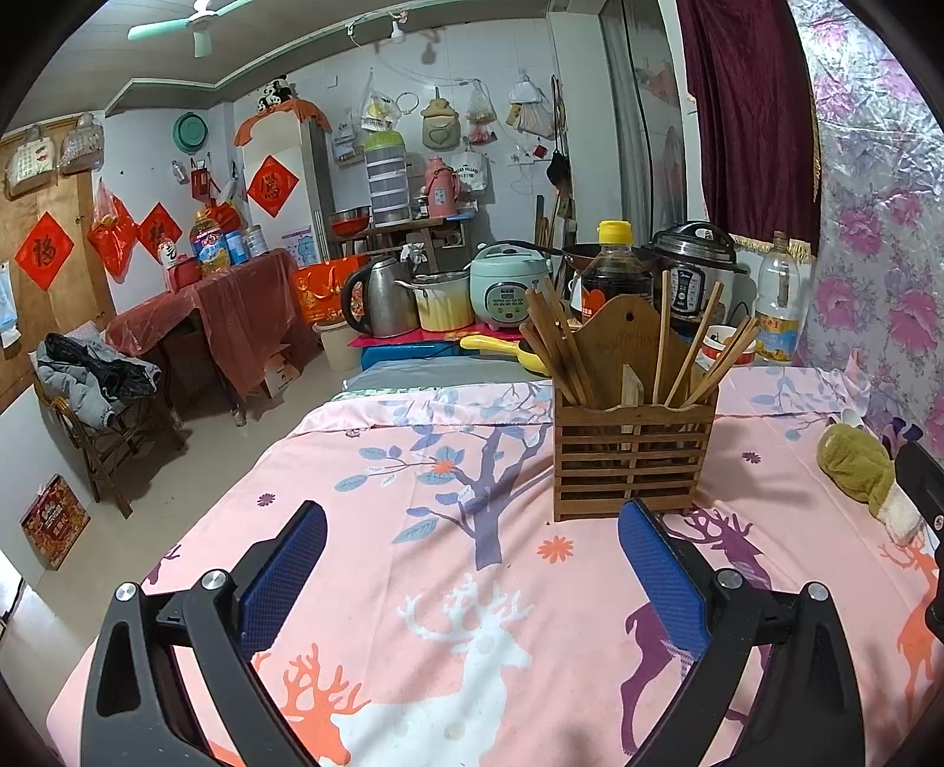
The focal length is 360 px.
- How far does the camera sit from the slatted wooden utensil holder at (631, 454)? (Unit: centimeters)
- I'd estimate 28.8cm.
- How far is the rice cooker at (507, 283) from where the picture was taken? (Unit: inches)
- About 33.0in from the camera.
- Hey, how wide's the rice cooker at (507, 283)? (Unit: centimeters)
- Probably around 18.8cm.
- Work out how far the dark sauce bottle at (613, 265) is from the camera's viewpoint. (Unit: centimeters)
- Estimated at 30.8cm.
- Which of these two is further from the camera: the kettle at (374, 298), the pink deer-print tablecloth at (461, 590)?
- Probably the kettle.
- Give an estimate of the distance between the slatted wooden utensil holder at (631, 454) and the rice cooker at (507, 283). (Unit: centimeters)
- Just about 64.4cm.
